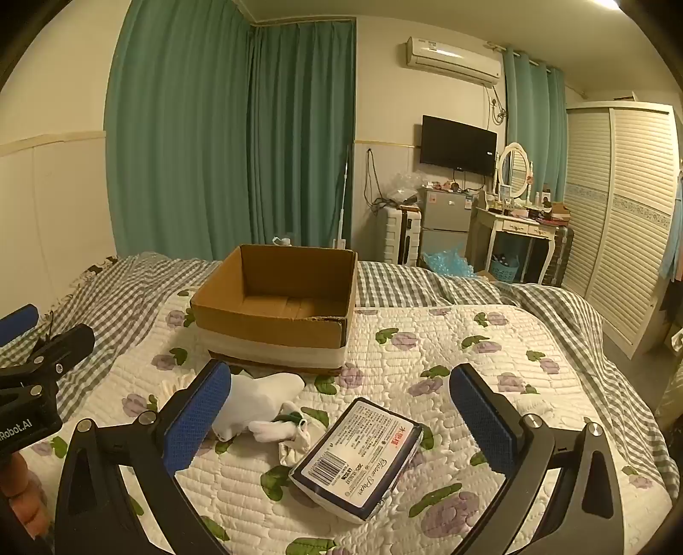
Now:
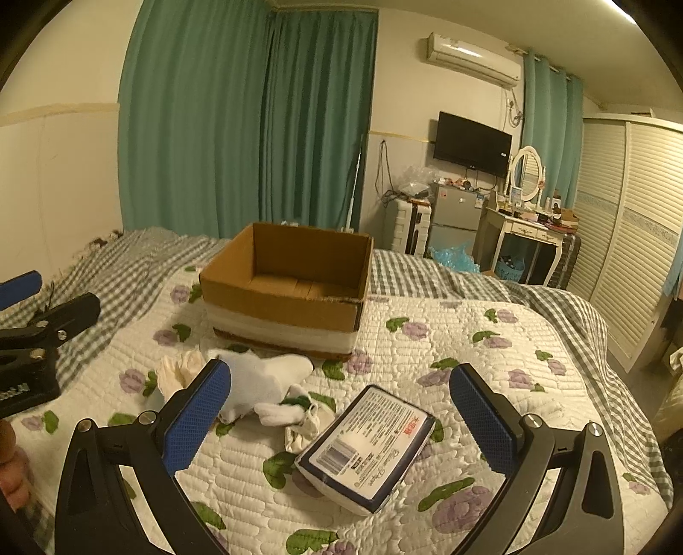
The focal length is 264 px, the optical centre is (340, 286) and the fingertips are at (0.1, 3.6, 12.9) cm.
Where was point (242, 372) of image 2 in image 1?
[237, 392]
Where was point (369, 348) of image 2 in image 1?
[359, 361]
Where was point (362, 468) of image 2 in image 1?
[351, 478]
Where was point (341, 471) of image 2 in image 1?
[332, 481]
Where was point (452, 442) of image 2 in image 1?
[442, 449]
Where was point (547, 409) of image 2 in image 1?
[538, 410]
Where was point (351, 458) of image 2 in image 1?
[341, 469]
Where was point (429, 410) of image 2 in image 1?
[417, 420]
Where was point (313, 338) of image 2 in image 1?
[303, 356]
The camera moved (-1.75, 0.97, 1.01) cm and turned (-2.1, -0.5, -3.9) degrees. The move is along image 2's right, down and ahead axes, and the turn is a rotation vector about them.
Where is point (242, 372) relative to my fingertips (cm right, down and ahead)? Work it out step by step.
Match in image 1: (237, 392)
Lens distortion: too large to triangulate
Estimated depth ≈ 24.4 cm
Right of the camera ≈ -9.9 cm
Down from the camera ≈ 8.7 cm
Offset = (right, down, depth) - fingertips = (-9.9, 8.7, 24.4) - (0.1, 3.6, 12.9) = (-10.0, 5.1, 11.5) cm
If I closed now, would that point be between the fingertips? no
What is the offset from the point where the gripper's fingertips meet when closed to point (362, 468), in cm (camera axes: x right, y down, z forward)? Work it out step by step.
Match in image 1: (351, 478)
Lens distortion: too large to triangulate
Estimated depth ≈ 18.2 cm
Right of the camera ≈ 1.8 cm
Down from the camera ≈ 15.2 cm
Offset = (right, down, depth) - fingertips = (1.8, 15.2, 18.2) - (0.1, 3.6, 12.9) = (1.7, 11.6, 5.3) cm
If I closed now, would that point be between the fingertips? no
